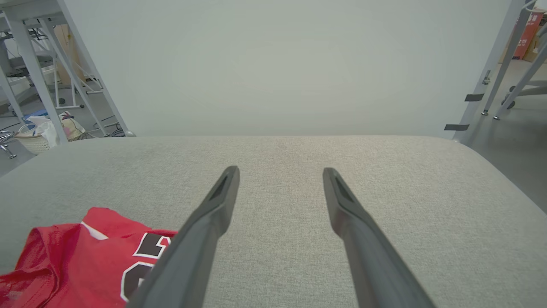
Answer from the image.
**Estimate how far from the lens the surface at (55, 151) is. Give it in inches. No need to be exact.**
21 inches

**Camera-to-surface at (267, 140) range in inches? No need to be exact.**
19 inches

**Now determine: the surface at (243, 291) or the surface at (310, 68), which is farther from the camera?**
the surface at (310, 68)

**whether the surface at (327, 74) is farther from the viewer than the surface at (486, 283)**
yes

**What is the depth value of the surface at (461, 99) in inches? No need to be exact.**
22 inches

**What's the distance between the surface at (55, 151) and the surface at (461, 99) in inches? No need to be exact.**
43 inches

